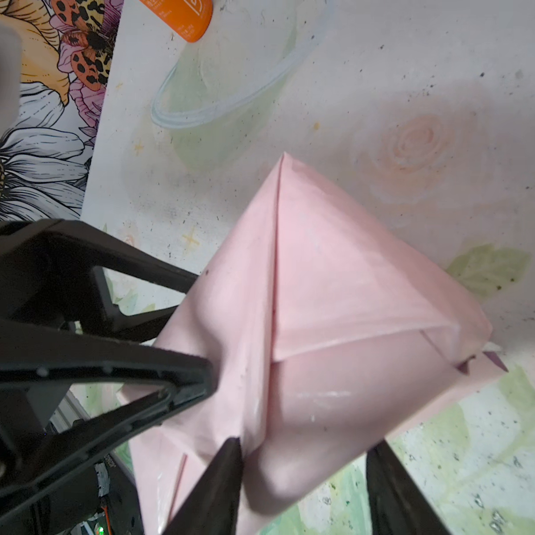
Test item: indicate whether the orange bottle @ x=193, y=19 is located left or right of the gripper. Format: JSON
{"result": "left"}
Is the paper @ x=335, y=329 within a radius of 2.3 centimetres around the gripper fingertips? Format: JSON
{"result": false}
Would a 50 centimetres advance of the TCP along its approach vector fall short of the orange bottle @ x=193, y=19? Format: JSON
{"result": false}
